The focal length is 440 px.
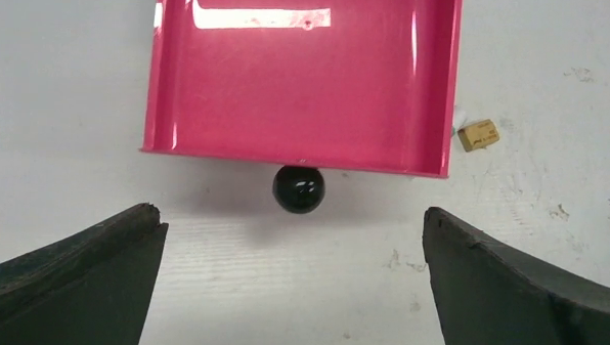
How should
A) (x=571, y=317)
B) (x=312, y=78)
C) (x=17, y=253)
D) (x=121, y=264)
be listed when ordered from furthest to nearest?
(x=17, y=253) → (x=312, y=78) → (x=121, y=264) → (x=571, y=317)

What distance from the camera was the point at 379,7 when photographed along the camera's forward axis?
28.0 cm

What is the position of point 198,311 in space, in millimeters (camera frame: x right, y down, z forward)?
(-79, 103, 330)

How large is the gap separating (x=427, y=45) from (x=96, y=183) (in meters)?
0.261

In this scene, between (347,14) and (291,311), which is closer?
(347,14)

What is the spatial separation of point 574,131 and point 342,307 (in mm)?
299

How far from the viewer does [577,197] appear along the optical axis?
423mm

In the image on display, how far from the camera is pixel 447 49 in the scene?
26.4 cm

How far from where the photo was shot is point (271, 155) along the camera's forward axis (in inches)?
10.07

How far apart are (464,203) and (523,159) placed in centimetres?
8.2

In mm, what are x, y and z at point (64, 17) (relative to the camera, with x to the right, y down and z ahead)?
(-203, -130, 369)

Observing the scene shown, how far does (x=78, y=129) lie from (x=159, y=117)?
0.153m

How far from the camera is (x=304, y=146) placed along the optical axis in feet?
0.867

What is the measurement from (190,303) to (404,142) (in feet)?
0.638

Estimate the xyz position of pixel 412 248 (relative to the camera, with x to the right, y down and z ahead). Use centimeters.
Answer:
(9.1, 6.4, 37.6)

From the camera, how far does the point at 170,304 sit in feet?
1.072

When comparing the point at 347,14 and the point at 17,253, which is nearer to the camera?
the point at 347,14

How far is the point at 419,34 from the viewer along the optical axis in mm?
283

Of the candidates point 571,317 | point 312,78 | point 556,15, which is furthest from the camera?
point 556,15

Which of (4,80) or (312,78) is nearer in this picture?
(312,78)

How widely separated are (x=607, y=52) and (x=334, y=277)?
1.309ft

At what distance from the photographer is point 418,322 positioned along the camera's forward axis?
1.180 ft

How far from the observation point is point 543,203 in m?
0.414
